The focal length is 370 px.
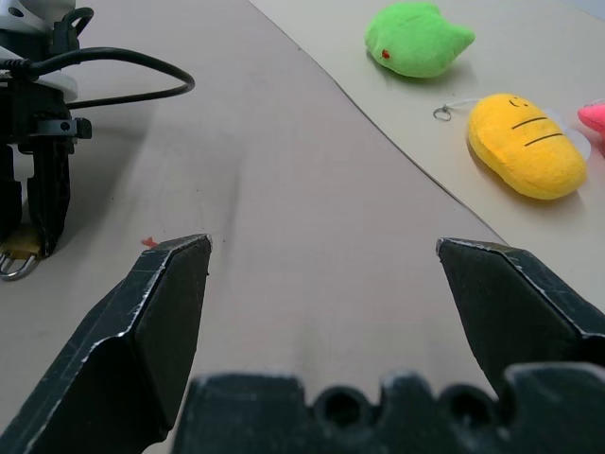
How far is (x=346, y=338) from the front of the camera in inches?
8.66

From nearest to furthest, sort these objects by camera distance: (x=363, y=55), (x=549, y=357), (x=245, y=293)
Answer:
1. (x=549, y=357)
2. (x=245, y=293)
3. (x=363, y=55)

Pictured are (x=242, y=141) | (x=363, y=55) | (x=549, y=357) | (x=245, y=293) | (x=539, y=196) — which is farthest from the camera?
(x=363, y=55)

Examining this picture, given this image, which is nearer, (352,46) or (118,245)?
(118,245)

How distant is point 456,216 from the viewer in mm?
277

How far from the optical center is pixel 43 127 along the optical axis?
215mm

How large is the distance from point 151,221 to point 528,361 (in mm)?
245

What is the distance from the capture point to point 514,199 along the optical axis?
0.287 metres

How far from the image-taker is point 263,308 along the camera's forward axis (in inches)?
9.00

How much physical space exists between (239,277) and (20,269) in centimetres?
13.8

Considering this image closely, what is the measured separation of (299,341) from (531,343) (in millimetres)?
163

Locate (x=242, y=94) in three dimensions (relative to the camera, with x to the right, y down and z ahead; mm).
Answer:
(-53, -125, 354)

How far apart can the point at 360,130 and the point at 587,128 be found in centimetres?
20.5

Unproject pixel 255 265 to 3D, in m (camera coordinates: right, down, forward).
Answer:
(-0.028, 0.026, 0.246)

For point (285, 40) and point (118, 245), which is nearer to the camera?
point (118, 245)

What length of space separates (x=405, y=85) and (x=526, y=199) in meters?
0.161

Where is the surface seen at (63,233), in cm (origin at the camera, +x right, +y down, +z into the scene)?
(-16.0, 0.5, 25.2)

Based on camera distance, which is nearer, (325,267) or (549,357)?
(549,357)

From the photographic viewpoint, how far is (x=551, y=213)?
0.914 feet

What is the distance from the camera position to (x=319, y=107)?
348 mm

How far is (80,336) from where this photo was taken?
58 mm

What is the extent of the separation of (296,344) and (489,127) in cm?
22.2

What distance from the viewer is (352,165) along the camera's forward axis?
12.03 inches
